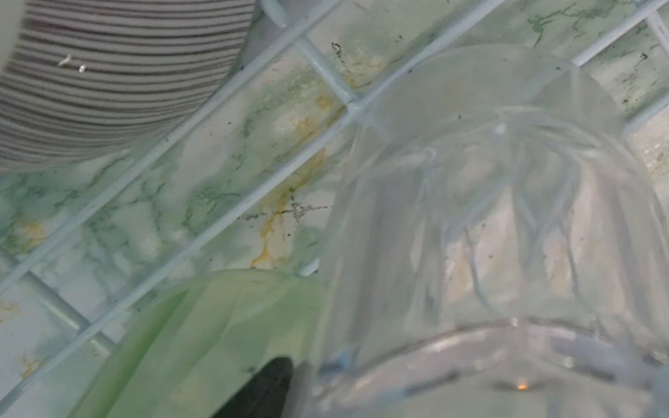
Query: Is the spot at pixel (382, 86) less than 0.4 m away from where the picture was taken?
Result: yes
Query: Is the spot at pixel (243, 110) less than 0.09 m away from where the picture was taken?
Result: no
Query: Is the green tumbler seen at (156, 380) less than 0.3 m away from where the picture was taken?
Result: yes
Query: Is the spot at pixel (384, 77) less than 0.3 m away from where the picture was taken?
Result: yes
Query: Is the spot at pixel (18, 370) less than 0.2 m away from where the picture was taken?
Result: no
